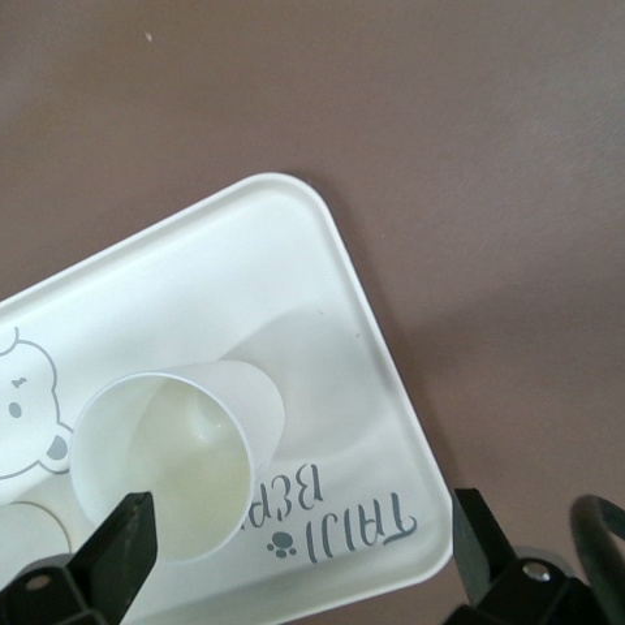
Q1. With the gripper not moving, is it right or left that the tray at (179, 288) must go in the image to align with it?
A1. Right

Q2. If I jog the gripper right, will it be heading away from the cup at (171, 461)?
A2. Yes

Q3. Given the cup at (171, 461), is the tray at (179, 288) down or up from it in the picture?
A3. Up

